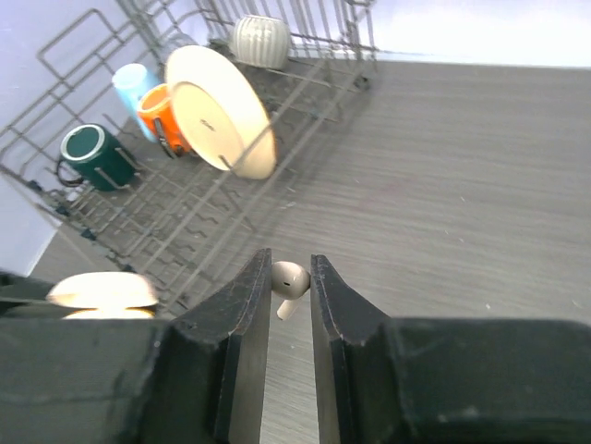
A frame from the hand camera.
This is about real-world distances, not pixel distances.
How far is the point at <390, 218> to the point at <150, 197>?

I get 39.7 cm.

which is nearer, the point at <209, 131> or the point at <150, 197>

The point at <209, 131> is closer to the camera.

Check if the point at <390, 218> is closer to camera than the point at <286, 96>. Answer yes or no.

yes

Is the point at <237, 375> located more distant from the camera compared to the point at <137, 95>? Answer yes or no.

no

